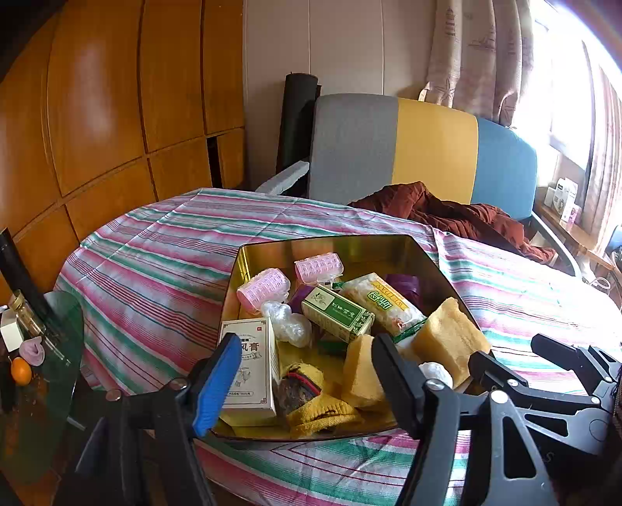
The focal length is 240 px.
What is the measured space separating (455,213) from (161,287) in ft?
2.422

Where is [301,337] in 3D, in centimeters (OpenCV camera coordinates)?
(-0.4, 6.8, 24.5)

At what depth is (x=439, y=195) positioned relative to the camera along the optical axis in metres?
0.887

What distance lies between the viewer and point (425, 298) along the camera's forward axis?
322 millimetres

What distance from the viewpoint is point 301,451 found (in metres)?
0.173

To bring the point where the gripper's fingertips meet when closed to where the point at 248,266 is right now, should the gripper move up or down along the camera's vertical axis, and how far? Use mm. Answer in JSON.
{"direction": "up", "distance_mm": 44}

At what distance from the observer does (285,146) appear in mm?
1080

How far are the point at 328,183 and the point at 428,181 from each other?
457mm

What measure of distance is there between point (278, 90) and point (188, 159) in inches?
26.14

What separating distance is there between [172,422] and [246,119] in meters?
1.563

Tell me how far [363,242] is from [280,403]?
273mm

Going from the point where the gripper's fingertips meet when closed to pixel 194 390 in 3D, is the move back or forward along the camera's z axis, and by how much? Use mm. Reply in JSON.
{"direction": "back", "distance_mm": 57}

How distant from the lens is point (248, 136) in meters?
1.291

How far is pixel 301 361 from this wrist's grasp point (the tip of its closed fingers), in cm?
14.0

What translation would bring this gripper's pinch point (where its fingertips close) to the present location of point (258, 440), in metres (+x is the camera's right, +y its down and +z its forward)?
(-0.033, 0.086, 0.008)

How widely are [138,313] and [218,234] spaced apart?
0.802 ft

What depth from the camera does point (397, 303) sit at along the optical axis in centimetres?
26.4

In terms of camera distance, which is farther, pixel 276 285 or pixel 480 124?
pixel 480 124

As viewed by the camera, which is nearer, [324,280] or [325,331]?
[325,331]

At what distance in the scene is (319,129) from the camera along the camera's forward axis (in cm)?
95.2

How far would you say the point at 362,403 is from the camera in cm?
16.9

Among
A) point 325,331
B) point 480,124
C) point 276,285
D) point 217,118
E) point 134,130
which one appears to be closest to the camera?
point 325,331

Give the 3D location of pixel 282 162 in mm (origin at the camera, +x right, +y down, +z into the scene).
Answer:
(-116, -558, 1125)

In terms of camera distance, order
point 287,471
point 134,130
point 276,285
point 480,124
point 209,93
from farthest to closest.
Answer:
point 209,93
point 480,124
point 134,130
point 276,285
point 287,471

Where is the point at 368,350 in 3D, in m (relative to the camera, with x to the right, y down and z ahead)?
(0.055, 0.068, 0.196)

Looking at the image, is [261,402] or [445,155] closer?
[261,402]

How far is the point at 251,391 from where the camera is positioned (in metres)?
0.171
